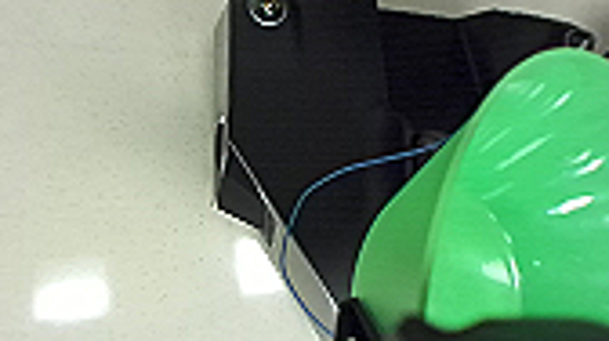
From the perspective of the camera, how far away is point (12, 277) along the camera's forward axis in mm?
642

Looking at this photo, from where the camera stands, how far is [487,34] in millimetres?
563

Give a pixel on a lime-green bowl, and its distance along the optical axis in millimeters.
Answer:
[509, 208], 187 millimeters

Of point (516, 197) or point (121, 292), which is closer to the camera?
point (516, 197)

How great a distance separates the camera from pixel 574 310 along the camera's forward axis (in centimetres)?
17.1

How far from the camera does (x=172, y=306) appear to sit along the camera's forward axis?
0.69 metres

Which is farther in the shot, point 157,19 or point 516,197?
point 157,19

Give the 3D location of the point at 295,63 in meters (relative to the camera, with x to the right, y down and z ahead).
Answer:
(-0.012, -0.147, 0.452)

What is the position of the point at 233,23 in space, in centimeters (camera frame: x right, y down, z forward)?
(-9.5, -19.9, 44.5)

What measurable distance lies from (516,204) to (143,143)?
2.289ft

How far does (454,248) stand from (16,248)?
0.81 m

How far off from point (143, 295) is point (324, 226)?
49.6cm

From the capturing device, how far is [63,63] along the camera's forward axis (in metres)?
0.69

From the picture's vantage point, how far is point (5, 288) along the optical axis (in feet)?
2.09

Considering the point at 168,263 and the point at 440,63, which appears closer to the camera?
the point at 440,63

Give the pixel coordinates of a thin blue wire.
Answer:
(291, 219)

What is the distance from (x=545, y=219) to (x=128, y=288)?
734mm

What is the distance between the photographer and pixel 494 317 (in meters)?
0.18

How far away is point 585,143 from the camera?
0.563ft
